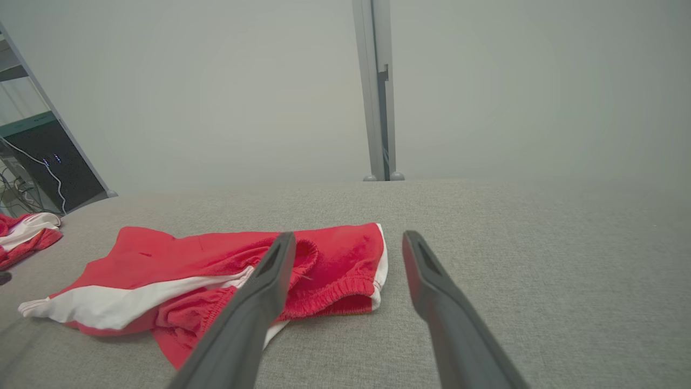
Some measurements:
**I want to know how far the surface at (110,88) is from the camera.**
Estimated at 28.4 in.

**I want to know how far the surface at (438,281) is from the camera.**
Estimated at 3.2 in.

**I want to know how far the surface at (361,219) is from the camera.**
Estimated at 12.9 in.

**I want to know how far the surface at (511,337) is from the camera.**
Estimated at 7.4 in.

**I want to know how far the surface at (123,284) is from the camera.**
Estimated at 9.2 in.

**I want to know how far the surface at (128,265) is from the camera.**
Estimated at 9.9 in.

